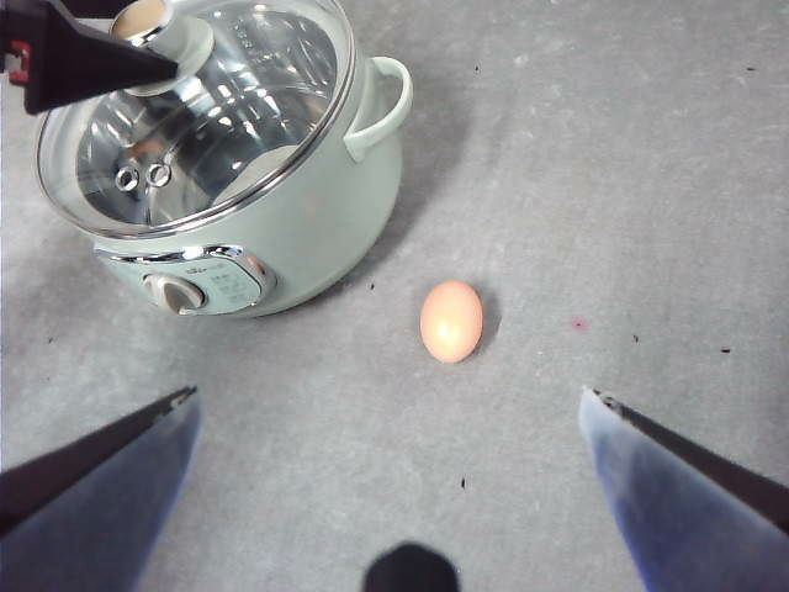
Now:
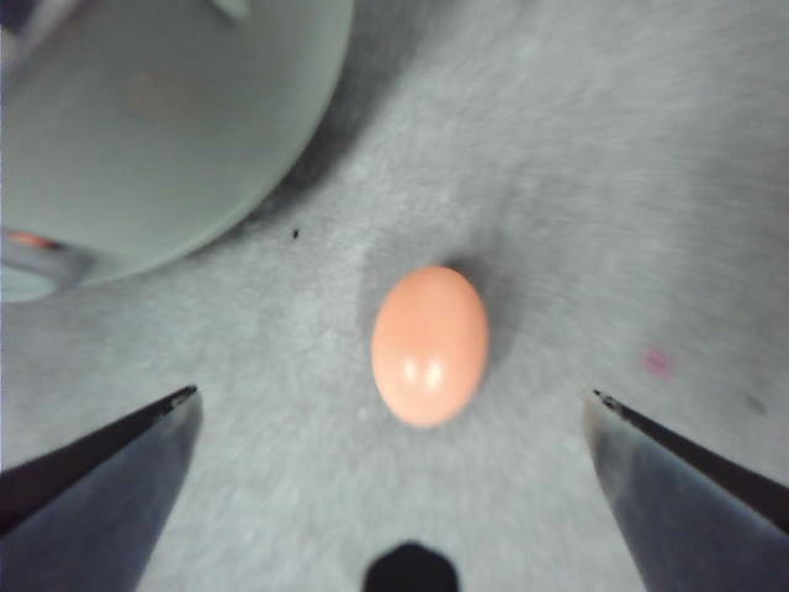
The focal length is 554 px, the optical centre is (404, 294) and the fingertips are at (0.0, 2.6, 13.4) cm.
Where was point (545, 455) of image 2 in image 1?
[523, 380]
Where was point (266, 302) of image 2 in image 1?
[357, 324]
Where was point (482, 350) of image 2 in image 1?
[480, 323]
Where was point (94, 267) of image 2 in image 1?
[277, 287]
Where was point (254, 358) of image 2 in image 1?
[351, 354]
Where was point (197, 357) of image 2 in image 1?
[317, 358]
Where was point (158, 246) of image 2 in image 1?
[307, 279]
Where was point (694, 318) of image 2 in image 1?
[595, 300]
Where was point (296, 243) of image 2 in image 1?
[373, 291]
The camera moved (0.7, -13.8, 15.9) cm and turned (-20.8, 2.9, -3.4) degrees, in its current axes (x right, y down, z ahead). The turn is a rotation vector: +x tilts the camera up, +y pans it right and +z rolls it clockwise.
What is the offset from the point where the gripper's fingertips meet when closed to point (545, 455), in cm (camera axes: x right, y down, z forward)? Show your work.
Match in image 1: (523, 380)
Lens distortion: small
With the camera's turn undone = (523, 380) rotated by (20.8, -2.9, 3.4) degrees = (495, 183)
Disparity in y = 183 - 455 = -272 px
Pixels from centre = 183 - 294 = -111 px
Depth = (focal length * move down - pixels from centre * move ahead) / disparity = (554 * (-13.8) - (-111) * 15.9) / (-272) = (-7645.2 - (-1764.9)) / (-272) = -5880.3 / (-272) = 21.6 cm
Right of the camera = (x - centre x) * depth / focal length = (545 - 404) * 21.6 / 554 = 5.5 cm
Down from the camera = (y - centre y) * depth / focal length = (455 - 294) * 21.6 / 554 = 6.3 cm
From the fingertips = (right, down, depth) - fingertips = (5.5, 6.3, 21.6) - (0.0, 2.6, 13.4) = (5.5, 3.7, 8.2) cm
Would closing now pinch that exact spot? no
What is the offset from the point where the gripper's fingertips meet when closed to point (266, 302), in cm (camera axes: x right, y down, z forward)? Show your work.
Match in image 1: (357, 324)
Lens distortion: small
With the camera's turn undone = (357, 324) rotated by (20.8, -2.9, 3.4) degrees = (330, 113)
Disparity in y = 113 - 302 = -189 px
Pixels from centre = 113 - 294 = -181 px
Depth = (focal length * move down - pixels from centre * move ahead) / disparity = (554 * (-13.8) - (-181) * 15.9) / (-189) = (-7645.2 - (-2877.9)) / (-189) = -4767.3 / (-189) = 25.2 cm
Right of the camera = (x - centre x) * depth / focal length = (266 - 404) * 25.2 / 554 = -6.3 cm
Down from the camera = (y - centre y) * depth / focal length = (302 - 294) * 25.2 / 554 = 0.4 cm
From the fingertips = (right, down, depth) - fingertips = (-6.3, 0.4, 25.2) - (0.0, 2.6, 13.4) = (-6.3, -2.2, 11.8) cm
Would closing now pinch that exact spot? no
